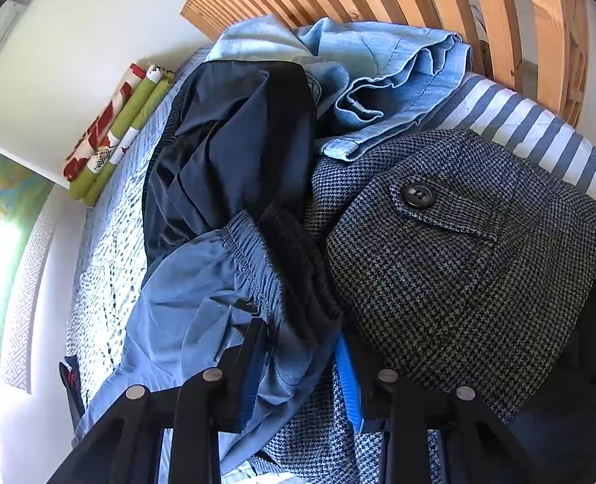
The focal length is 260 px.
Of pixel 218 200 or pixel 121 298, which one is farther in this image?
pixel 121 298

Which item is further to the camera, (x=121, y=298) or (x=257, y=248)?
(x=121, y=298)

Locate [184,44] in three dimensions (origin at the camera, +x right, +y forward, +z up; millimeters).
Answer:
(-663, 1100, 1176)

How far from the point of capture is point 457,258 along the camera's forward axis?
87 millimetres

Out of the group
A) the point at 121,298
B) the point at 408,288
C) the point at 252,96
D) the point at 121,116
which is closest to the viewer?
the point at 408,288

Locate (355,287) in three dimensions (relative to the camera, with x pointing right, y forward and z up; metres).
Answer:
(0.024, 0.105, -0.019)

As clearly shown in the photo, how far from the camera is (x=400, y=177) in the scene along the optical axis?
11.8 centimetres

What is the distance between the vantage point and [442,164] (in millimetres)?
113

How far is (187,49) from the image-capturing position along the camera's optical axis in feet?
3.722

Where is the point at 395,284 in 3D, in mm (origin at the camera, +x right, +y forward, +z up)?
(38, 96, -16)

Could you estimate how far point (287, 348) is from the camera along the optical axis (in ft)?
0.304

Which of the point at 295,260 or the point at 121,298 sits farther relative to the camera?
the point at 121,298

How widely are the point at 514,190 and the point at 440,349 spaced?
8.4 cm

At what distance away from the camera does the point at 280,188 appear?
0.152 metres

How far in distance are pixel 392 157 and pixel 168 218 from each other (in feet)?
0.514

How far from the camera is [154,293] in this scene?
0.154 metres

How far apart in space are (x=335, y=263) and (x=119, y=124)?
1355 mm

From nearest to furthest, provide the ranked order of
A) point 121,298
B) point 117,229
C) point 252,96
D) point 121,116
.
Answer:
point 252,96
point 121,298
point 117,229
point 121,116

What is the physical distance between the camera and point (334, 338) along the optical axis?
93mm

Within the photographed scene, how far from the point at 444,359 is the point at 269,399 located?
0.070 m

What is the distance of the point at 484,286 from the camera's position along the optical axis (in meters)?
0.076

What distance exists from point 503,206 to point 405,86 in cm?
12.2

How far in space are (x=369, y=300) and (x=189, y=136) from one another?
0.610 feet
